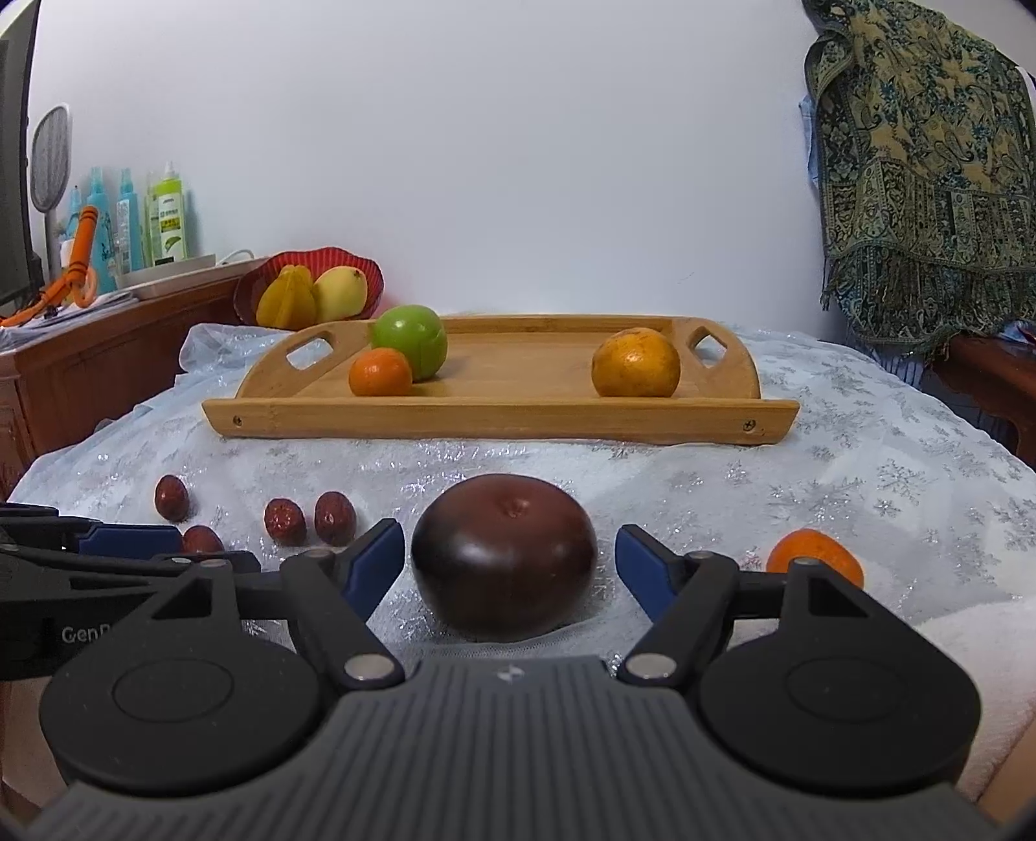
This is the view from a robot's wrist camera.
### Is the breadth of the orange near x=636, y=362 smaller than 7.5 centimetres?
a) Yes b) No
a

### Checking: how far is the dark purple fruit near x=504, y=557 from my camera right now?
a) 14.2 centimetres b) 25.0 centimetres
a

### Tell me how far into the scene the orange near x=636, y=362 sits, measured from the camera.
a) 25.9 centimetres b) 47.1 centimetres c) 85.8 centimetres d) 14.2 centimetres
a

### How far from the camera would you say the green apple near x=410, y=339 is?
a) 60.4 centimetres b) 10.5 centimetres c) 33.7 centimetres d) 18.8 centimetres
c

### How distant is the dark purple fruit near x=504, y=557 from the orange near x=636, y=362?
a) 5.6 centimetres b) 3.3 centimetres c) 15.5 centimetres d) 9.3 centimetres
c

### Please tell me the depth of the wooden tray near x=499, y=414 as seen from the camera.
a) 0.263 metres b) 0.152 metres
a

